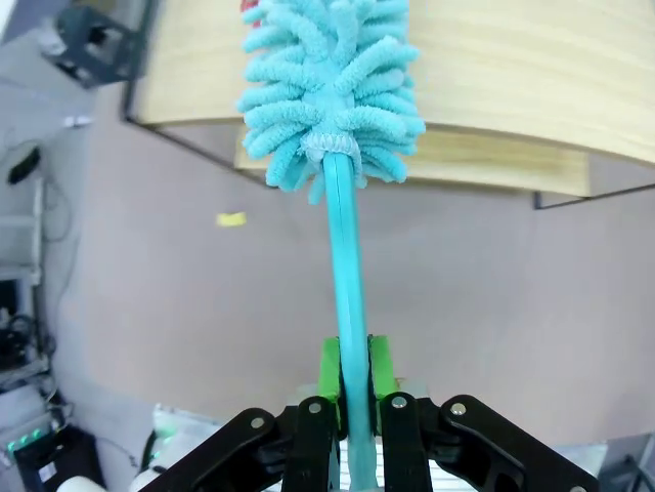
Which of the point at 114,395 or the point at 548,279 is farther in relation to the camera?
the point at 114,395

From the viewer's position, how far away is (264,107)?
0.13m

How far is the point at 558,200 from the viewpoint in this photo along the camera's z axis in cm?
49.9

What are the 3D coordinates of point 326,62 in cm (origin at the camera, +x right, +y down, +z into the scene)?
(-0.2, -7.2, 12.9)

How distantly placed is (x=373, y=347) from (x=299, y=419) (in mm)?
42

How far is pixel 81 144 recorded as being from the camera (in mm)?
1575

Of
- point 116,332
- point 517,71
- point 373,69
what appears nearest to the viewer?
point 373,69

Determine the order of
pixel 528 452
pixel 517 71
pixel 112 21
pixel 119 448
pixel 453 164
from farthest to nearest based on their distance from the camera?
pixel 119 448
pixel 112 21
pixel 453 164
pixel 517 71
pixel 528 452

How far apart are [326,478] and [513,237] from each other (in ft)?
1.70

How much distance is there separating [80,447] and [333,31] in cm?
222.2

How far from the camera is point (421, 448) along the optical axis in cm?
8.2

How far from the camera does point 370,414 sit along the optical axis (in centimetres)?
12.0

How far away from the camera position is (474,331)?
522 millimetres

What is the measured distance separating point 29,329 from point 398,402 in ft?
7.29

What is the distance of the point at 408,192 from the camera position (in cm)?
52.9

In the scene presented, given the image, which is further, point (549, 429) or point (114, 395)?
point (114, 395)

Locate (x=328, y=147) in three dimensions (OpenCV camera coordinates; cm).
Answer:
(-0.1, -3.6, 12.3)

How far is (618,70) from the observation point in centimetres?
17.9

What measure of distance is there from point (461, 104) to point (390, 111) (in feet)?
0.27

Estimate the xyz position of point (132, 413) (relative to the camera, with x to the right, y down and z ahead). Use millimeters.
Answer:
(-988, 799, 1541)

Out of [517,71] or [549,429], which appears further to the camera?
[549,429]

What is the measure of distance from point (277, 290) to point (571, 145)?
452 mm

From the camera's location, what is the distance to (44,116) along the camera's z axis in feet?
5.31
